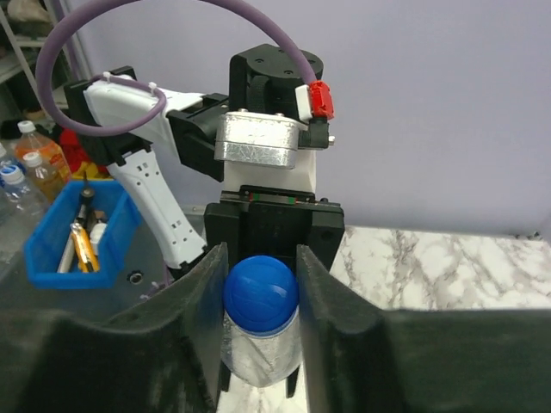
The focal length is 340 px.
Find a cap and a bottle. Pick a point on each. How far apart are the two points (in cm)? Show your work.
Cap: at (261, 287), depth ≈ 11.9 cm
Bottle: at (43, 174), depth ≈ 79.5 cm
Difference across the image ≈ 56.4 cm
Depth difference = 79.5 − 11.9 = 67.6 cm
Total distance = √(difference across the image² + depth difference²) = √(56.4² + 67.6²) = 88.0 cm
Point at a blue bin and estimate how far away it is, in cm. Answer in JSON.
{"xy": [45, 247], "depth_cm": 67.2}
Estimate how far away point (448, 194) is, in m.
0.797
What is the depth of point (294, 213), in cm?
21.3
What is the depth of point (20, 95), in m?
2.108
